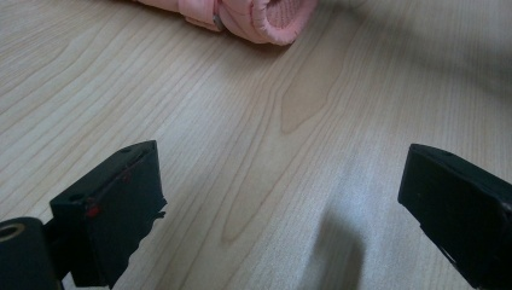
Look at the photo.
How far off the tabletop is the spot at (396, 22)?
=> about 0.0in
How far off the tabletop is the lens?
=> about 4.2in
